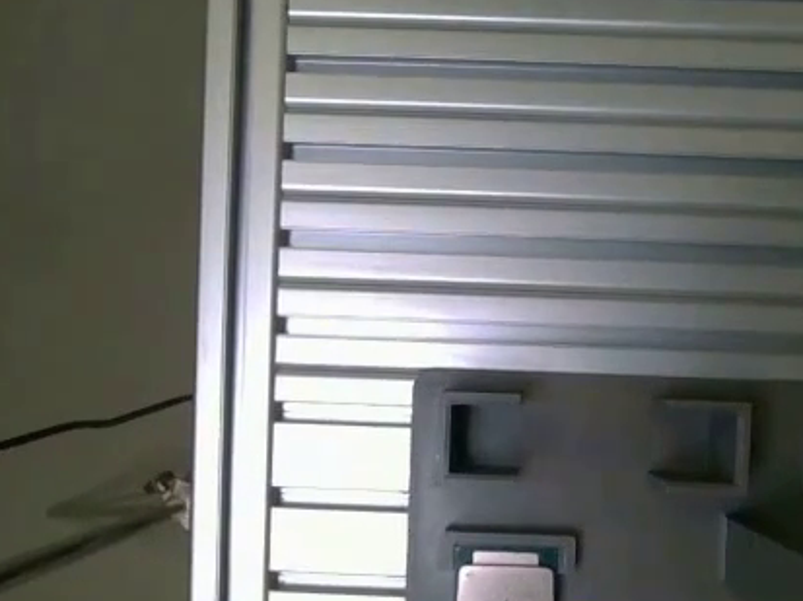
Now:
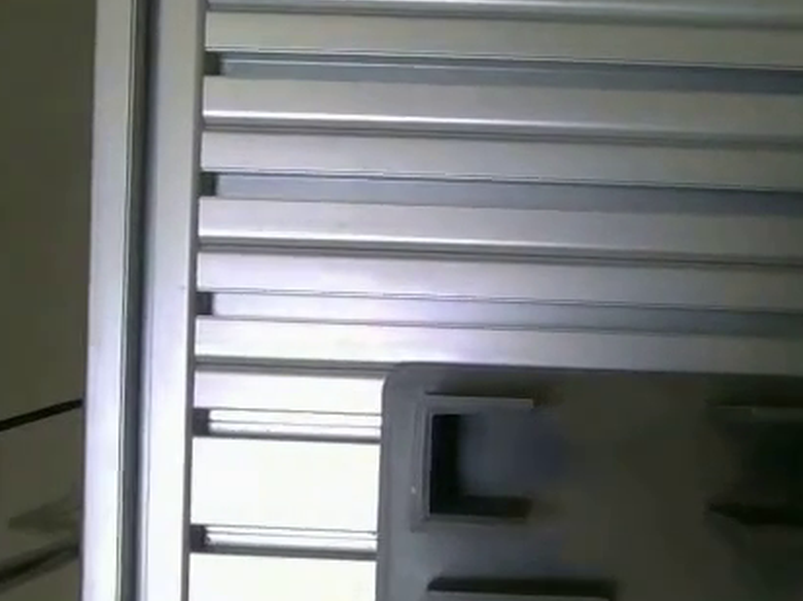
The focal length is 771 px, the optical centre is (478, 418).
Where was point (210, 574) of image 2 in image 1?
[285, 523]
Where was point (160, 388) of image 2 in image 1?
[249, 386]
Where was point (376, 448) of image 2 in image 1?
[408, 430]
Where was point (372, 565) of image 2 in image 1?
[404, 515]
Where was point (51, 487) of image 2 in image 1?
[87, 478]
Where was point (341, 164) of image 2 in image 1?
[382, 224]
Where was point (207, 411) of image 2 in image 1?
[282, 403]
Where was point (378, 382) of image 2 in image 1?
[409, 382]
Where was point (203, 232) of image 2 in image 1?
[281, 273]
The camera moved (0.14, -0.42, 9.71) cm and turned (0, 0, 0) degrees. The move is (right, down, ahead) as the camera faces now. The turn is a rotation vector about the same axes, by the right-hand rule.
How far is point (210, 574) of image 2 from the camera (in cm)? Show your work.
In image 1: (285, 523)
Lens distortion: small
Corrected for the turn = (285, 523) rotated by (0, 0, 0) degrees = (285, 523)
Shift in x = 285 - 210 = 75 px
Pixels from centre = 285 - 478 = -193 px
Depth = (focal length * move right - pixels from centre * move ahead) / shift = (771 * 0.14 - (-193) * 9.71) / 75 = (107.94 - (-1874.03)) / 75 = 1981.97 / 75 = 26.4 cm
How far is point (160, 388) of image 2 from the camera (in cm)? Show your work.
In image 1: (249, 386)
Lens distortion: small
Corrected for the turn = (249, 386) rotated by (0, 0, 0) degrees = (249, 386)
Shift in x = 249 - 160 = 89 px
Pixels from centre = 249 - 478 = -229 px
Depth = (focal length * move right - pixels from centre * move ahead) / shift = (771 * 0.14 - (-229) * 9.71) / 89 = (107.94 - (-2223.59)) / 89 = 2331.53 / 89 = 26.2 cm
